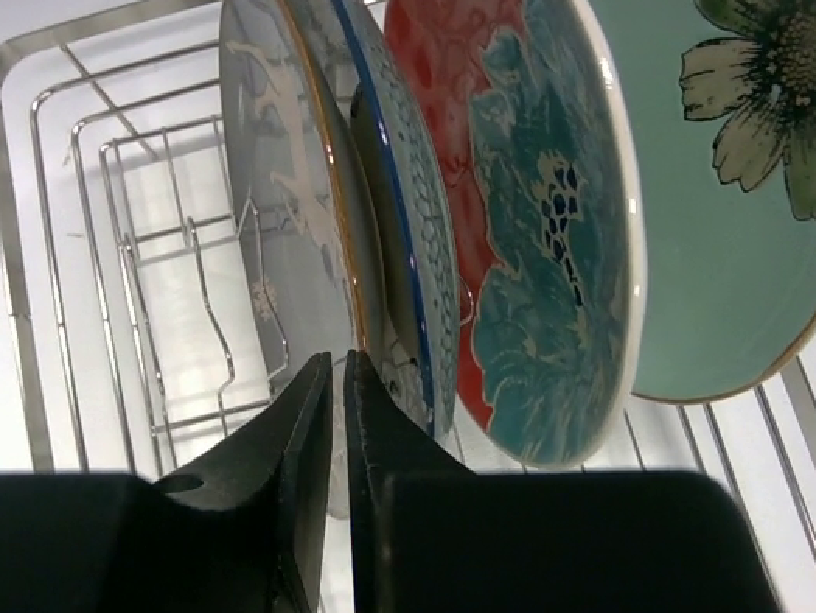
1. how far forward must the claw go to be level with the blue-white floral plate at (342, 31)
I need it in cm.
roughly 8 centimetres
2. How much farther forward along the approach axis is the rack at (131, 301) than the fingertips? I need it in cm.
roughly 15 centimetres
3. Is the separation between the mint green plate at (725, 21) and the tool tip below 40 centimetres?
yes
4. Does the extended centerline of the gripper come within 2 centimetres of the blue-white floral plate at (342, 31)?
no
5. Am I to the right of the rack at (131, 301), meaning I should slide left?
yes
